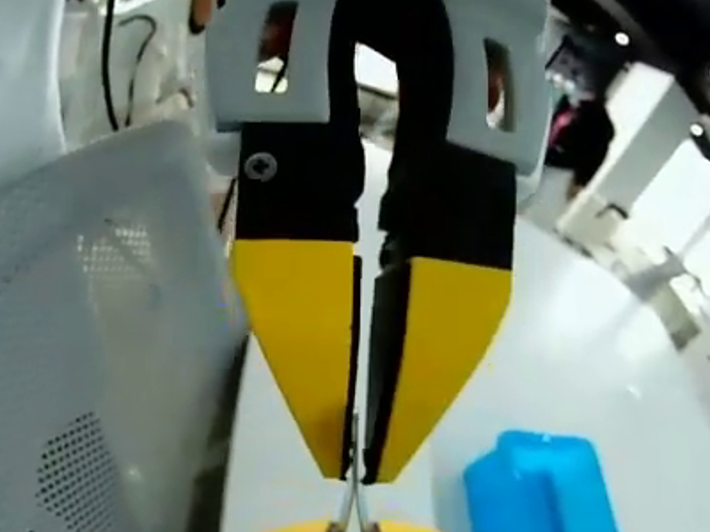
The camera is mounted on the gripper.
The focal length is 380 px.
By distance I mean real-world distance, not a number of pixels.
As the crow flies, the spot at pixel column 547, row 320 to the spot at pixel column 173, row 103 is 96.6 cm.
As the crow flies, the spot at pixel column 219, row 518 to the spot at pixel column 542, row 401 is 34.0 cm.
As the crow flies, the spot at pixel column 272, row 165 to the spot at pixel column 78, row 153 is 11.9 cm.
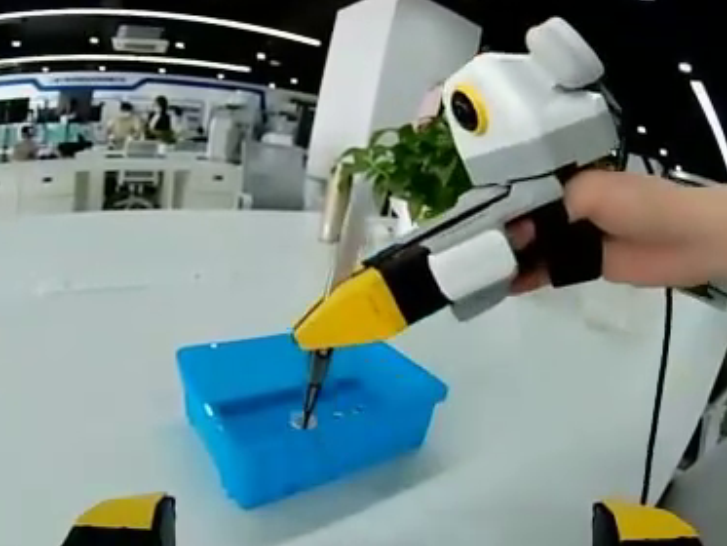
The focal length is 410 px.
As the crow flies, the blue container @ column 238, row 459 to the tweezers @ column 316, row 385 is 6.5 cm.
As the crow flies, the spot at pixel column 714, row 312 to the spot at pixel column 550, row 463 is 127.9 cm.
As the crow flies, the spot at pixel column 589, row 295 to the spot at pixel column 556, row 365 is 24.5 cm.
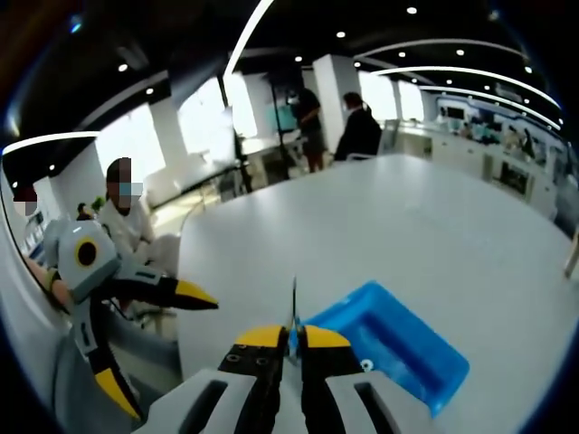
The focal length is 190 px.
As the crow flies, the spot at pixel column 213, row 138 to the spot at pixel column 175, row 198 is 348.6 cm.
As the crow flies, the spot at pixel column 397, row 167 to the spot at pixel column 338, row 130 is 321.2 cm.
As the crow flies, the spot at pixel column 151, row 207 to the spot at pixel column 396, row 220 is 451.4 cm.
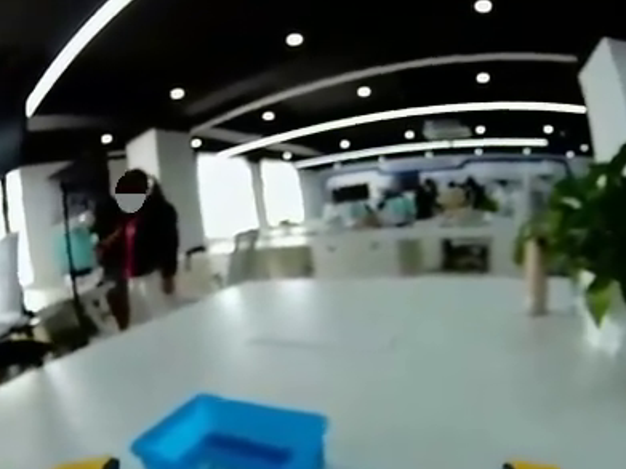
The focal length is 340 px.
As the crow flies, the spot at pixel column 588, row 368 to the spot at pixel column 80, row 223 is 233.4 cm.
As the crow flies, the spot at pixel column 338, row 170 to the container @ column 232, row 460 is 506.5 cm.
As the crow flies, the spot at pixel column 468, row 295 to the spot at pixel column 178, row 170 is 391.7 cm.
